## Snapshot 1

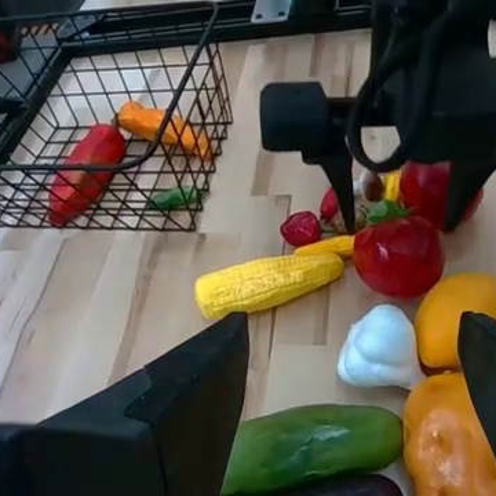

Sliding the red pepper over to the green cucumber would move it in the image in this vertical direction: down.
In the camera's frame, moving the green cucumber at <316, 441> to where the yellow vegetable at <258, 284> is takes 0.045 m to the left, 0.092 m up and 0.073 m forward.
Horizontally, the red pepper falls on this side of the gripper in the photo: left
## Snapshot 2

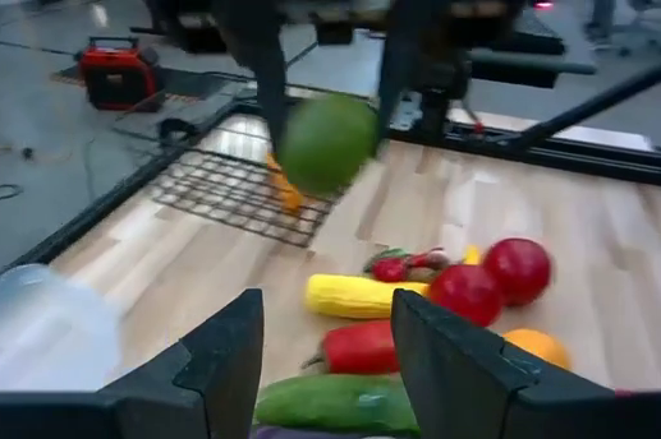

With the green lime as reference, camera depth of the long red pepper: farther.
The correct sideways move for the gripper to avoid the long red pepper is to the left.
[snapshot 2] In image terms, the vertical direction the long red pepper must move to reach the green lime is up.
